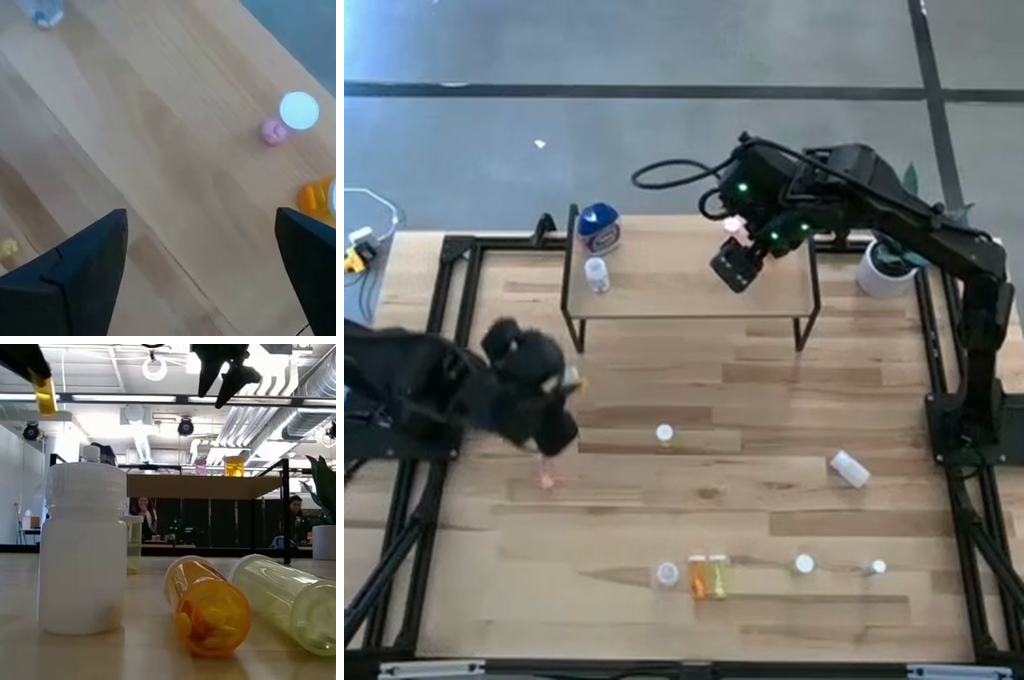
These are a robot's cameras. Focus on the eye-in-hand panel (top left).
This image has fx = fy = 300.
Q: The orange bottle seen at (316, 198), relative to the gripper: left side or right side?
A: Right.
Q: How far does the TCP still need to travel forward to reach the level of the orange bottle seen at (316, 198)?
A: 12.4 centimeters.
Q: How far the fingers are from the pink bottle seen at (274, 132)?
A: 16.9 centimeters.
